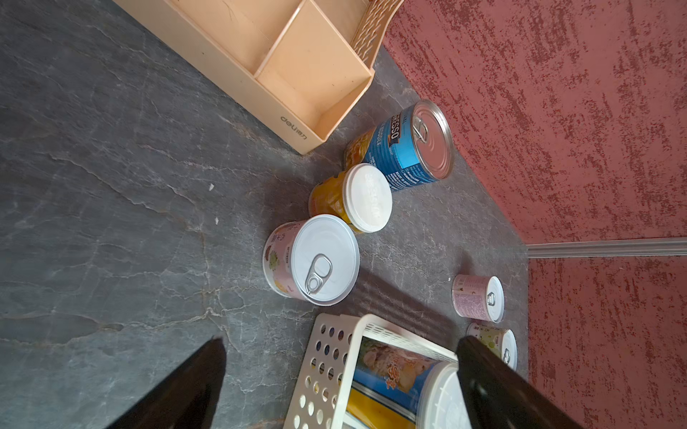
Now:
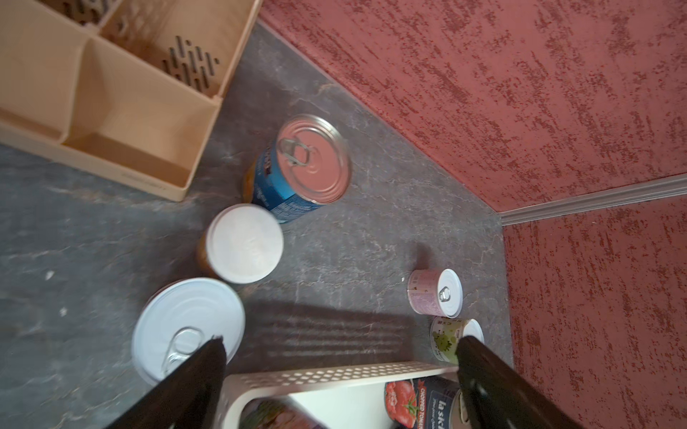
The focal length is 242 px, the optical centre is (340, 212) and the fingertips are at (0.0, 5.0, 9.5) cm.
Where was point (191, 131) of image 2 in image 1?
[334, 96]
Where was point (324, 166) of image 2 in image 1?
[436, 148]
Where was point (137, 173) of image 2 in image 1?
[295, 118]
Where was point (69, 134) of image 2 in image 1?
[260, 73]
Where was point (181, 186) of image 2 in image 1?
[322, 138]
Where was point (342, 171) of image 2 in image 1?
[447, 156]
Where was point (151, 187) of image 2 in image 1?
[293, 134]
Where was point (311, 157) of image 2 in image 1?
[428, 137]
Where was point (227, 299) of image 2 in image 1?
[349, 242]
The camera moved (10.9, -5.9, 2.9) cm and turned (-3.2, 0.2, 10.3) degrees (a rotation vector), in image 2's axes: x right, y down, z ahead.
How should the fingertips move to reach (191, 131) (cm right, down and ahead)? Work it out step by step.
Same point in image 1: (334, 96)
Lens distortion: small
Corrected for the turn = (334, 96) rotated by (3.2, -0.2, -10.3) degrees = (310, 82)
Shift in x = 310 - 191 = 119 px
Pixels from centre = 310 - 340 = -30 px
Depth = (focal length × move right - pixels from centre × move ahead) / shift = (242 × 10.9 - (-30) × 2.9) / 119 = (2637.8 - (-87)) / 119 = 2724.8 / 119 = 22.9 cm
Right of the camera ≈ -14.2 cm
Down from the camera ≈ -7.3 cm
Offset = (right, down, depth) - fingertips = (-14.2, -7.3, 22.9) - (0.0, 5.0, 9.5) = (-14.2, -12.3, 13.4) cm
Between the fingers? no
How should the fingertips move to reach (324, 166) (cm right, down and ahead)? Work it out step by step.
Same point in image 1: (436, 148)
Lens distortion: small
Corrected for the turn = (436, 148) rotated by (3.2, -0.2, -10.3) degrees = (422, 117)
Shift in x = 422 - 324 = 98 px
Pixels from centre = 422 - 340 = 82 px
Depth = (focal length × move right - pixels from centre × move ahead) / shift = (242 × 10.9 - 82 × 2.9) / 98 = (2637.8 - 237.8) / 98 = 2400 / 98 = 24.5 cm
Right of the camera ≈ -1.7 cm
Down from the camera ≈ -4.4 cm
Offset = (right, down, depth) - fingertips = (-1.7, -4.4, 24.5) - (0.0, 5.0, 9.5) = (-1.7, -9.4, 15.0) cm
Between the fingers? no
